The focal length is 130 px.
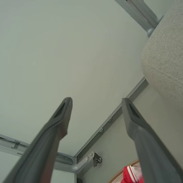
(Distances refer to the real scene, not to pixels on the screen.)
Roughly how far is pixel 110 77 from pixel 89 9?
0.339 metres

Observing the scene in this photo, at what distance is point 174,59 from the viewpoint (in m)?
0.247

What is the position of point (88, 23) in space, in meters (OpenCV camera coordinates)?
(-0.013, -0.307, 0.559)

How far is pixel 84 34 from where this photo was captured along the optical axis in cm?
57.7

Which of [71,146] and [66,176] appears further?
[71,146]

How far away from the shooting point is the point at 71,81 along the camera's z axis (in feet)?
2.205

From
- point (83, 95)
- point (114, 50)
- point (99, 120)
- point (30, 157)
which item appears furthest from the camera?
point (99, 120)

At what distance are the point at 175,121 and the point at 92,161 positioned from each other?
1.933 feet

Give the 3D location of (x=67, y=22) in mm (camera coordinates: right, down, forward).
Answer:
(-106, -307, 547)

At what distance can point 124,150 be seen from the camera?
0.676m

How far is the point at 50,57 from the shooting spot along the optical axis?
60.4cm

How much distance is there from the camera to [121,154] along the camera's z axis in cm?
67.6

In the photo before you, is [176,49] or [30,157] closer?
[30,157]

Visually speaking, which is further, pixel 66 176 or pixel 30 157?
pixel 66 176

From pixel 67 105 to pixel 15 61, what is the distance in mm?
617

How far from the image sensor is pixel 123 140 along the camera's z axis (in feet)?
2.336

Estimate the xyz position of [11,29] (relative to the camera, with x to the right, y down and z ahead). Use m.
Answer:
(-0.345, -0.269, 0.528)

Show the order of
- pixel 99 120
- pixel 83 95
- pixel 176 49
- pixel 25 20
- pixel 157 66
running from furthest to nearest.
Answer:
pixel 99 120
pixel 83 95
pixel 25 20
pixel 157 66
pixel 176 49

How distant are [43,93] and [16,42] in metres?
0.273

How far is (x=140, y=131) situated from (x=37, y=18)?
62.0 cm

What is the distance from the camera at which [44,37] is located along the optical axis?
22.13 inches

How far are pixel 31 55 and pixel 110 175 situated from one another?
2.431 ft

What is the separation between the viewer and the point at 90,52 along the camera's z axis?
616 millimetres
